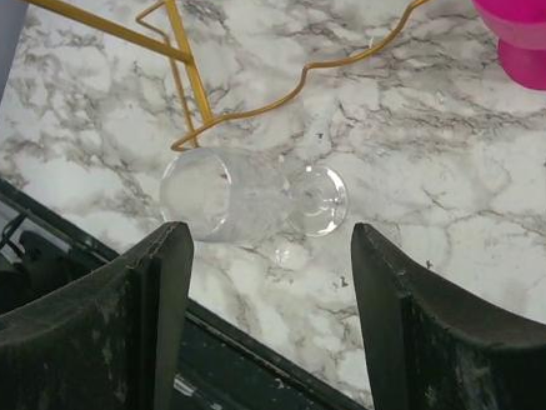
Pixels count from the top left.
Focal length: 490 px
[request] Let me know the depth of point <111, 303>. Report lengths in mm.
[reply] Maybe 88 millimeters.
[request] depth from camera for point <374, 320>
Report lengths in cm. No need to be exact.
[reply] Estimated at 11 centimeters.
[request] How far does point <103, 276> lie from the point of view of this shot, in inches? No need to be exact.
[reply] Estimated at 4 inches.
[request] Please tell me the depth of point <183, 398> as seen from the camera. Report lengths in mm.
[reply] Its depth is about 539 millimeters.
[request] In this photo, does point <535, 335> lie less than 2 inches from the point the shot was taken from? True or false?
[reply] false
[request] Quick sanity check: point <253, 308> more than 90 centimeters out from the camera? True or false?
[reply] false
